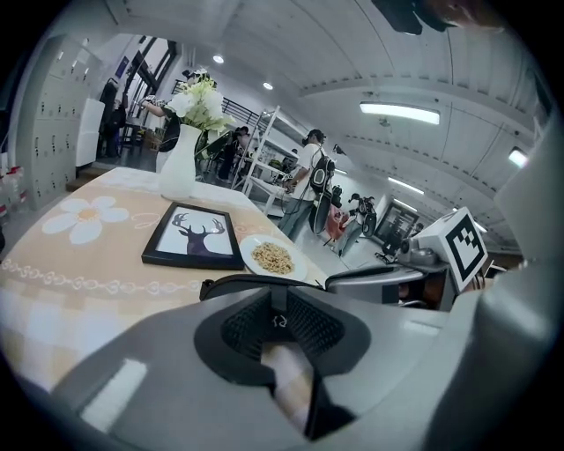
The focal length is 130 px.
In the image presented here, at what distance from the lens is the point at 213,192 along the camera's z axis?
509 mm

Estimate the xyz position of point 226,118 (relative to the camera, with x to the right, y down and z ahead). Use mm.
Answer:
(-138, -280, 286)

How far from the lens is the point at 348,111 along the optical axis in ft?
6.944

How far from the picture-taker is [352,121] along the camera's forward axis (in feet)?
7.861

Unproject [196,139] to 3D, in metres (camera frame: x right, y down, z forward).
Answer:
(-0.221, -0.227, 0.291)

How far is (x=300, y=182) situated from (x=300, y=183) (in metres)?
0.017

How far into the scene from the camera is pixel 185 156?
28.6cm

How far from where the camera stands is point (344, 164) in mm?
4601

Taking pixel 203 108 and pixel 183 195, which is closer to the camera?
pixel 203 108

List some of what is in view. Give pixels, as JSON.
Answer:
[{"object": "case", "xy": [236, 284]}]

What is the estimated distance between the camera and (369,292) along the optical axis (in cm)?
11.0

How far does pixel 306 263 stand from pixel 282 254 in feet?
0.202

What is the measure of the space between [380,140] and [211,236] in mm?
4002

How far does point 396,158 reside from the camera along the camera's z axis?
2.564 m

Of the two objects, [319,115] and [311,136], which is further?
[319,115]

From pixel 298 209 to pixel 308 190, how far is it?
0.241 metres

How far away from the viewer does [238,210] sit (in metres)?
0.441

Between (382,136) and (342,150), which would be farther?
(342,150)
